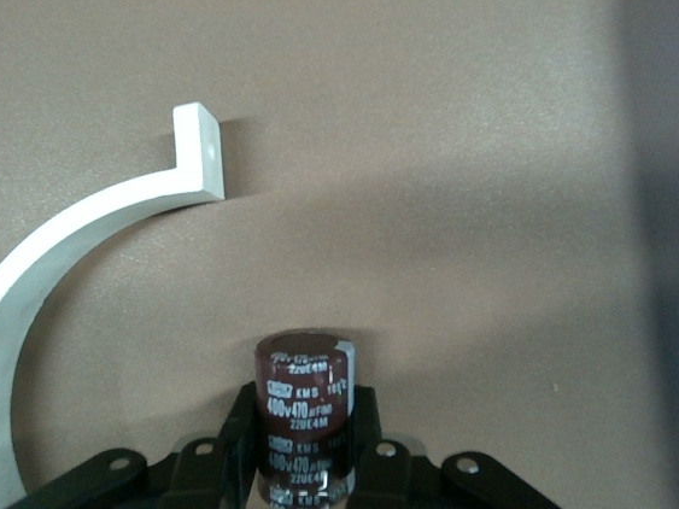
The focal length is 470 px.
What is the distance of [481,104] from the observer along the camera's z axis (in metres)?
0.155

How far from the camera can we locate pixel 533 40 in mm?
155

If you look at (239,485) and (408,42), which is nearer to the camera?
(239,485)

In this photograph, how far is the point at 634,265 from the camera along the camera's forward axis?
16.2 centimetres

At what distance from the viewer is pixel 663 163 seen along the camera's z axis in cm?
15.9

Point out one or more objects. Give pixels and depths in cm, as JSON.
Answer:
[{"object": "white curved bracket", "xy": [68, 249], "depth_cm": 13.6}]

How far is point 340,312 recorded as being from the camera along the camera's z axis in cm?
15.8

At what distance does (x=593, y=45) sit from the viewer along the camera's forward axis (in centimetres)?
15.5

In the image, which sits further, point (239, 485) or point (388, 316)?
point (388, 316)

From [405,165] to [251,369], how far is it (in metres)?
0.086

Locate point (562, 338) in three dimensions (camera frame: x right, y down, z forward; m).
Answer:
(0.078, 0.029, 0.163)

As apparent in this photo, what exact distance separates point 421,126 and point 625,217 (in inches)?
3.05

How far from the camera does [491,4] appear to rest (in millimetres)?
153

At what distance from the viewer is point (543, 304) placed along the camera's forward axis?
16.1cm

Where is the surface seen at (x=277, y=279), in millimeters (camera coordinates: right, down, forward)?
(-21, 8, 156)

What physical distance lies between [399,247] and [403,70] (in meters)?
0.058

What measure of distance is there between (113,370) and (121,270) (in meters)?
0.034

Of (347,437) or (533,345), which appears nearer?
(347,437)
